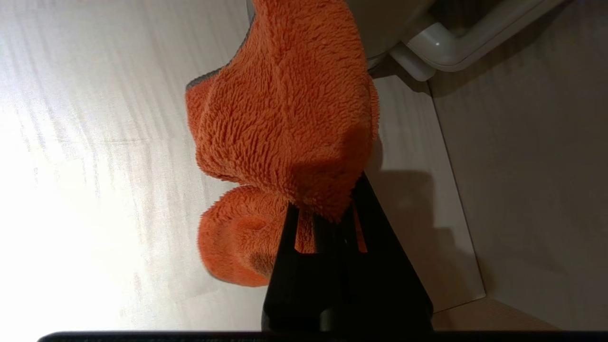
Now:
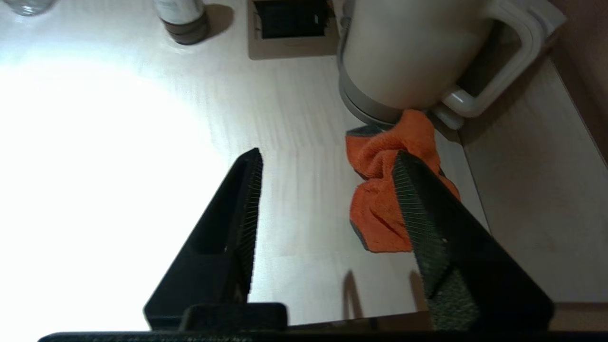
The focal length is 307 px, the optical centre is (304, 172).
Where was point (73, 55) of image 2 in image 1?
out of view
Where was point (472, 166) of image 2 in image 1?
[444, 127]
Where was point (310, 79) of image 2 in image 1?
[201, 9]
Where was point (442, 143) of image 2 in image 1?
[404, 94]
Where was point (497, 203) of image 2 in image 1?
[477, 182]
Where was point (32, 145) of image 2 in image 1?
out of view
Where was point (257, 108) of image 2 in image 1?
[124, 71]
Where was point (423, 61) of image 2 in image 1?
out of view
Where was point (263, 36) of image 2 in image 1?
out of view
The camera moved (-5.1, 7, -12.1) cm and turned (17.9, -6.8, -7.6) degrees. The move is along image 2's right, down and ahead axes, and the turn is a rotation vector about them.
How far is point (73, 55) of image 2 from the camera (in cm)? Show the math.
Same point in image 1: out of view, so can't triangulate
Depth by eye ≈ 44.3 cm
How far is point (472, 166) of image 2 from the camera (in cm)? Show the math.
Same point in image 1: (444, 127)
Lens distortion: small
With the camera's turn undone = (444, 127) rotated by (-17.9, 6.8, 7.6) degrees = (492, 247)
Disparity in y = 247 − 166 = 81 px
Pixels from centre = 247 − 172 = 75 px
Depth = (focal length × move down − pixels from centre × move ahead) ÷ disparity = (307 × 7 − 75 × (-12.1)) ÷ 81 = (2149 − (-907.5)) ÷ 81 = 3056.5 ÷ 81 = 37.7 cm
